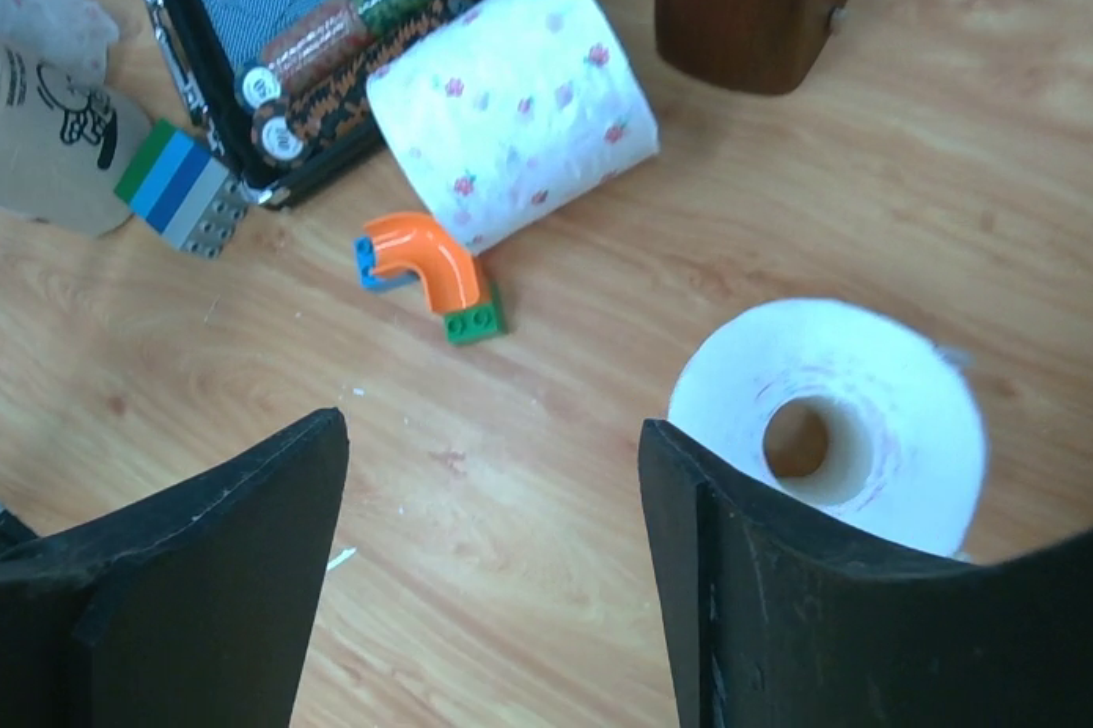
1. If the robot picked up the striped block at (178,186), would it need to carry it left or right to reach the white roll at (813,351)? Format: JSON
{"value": "right"}
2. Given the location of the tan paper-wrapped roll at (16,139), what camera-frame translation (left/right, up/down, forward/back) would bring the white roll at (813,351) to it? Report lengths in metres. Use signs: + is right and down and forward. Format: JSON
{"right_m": -0.411, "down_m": -0.127, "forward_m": 0.156}
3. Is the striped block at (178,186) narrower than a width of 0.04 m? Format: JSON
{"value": false}
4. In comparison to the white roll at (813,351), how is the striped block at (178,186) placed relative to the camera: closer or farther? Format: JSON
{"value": "farther"}
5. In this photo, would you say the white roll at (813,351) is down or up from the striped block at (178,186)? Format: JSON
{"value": "down"}
